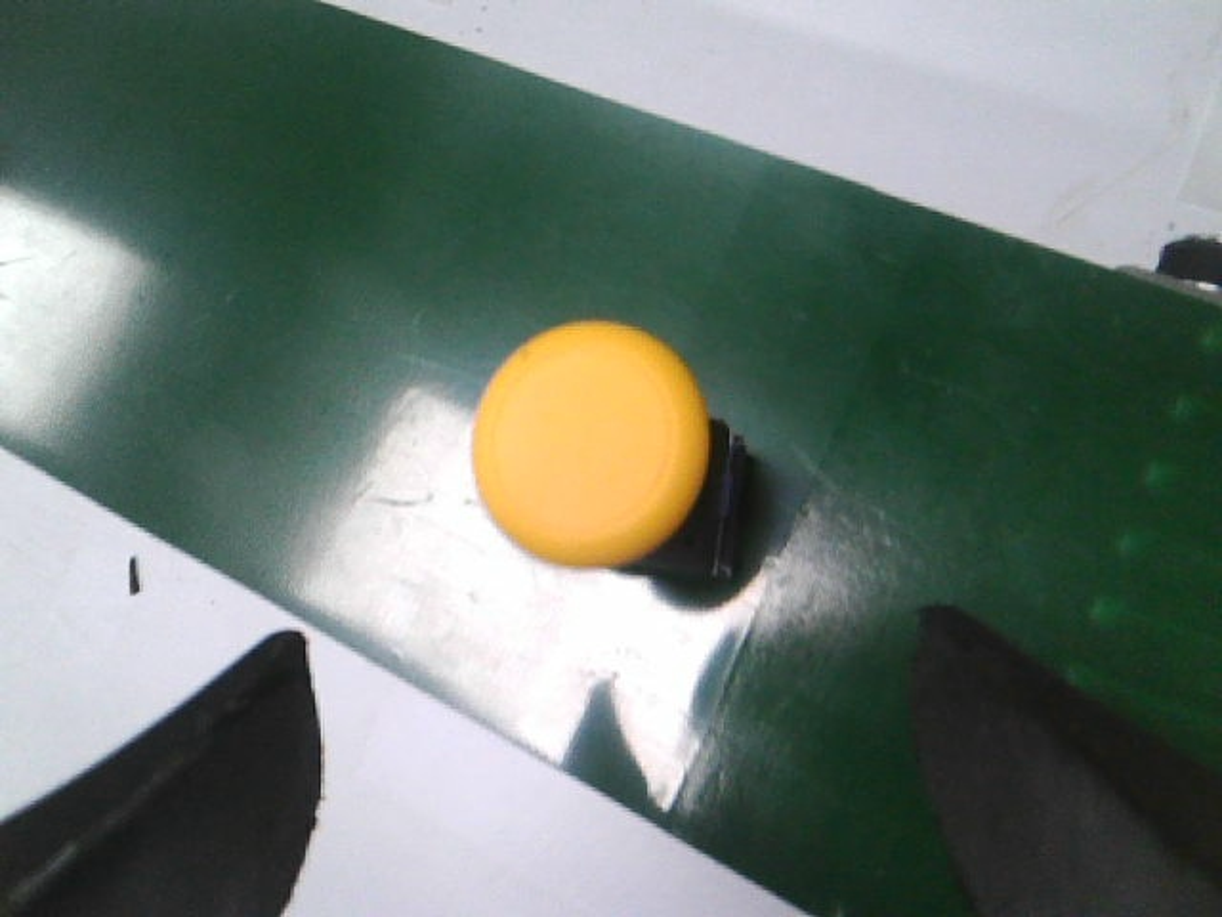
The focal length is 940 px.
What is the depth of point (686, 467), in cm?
13.7
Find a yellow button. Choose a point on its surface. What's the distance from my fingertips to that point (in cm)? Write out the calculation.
Where the fingertips would meet: pixel (628, 694), depth ≈ 11.7 cm
Yellow button: pixel (592, 421), depth ≈ 14.0 cm
Ahead = object depth - fingertip depth = 14.0 - 11.7 = 2.3 cm
Right of the fingertips ≈ -0.5 cm
Down from the fingertips ≈ -3.4 cm
Straight-line distance = √(ahead² + right² + down²) = √(2.3² + (-0.5)² + (-3.4)²) = 4.1 cm
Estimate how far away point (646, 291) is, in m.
0.23
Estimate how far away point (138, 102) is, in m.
0.28
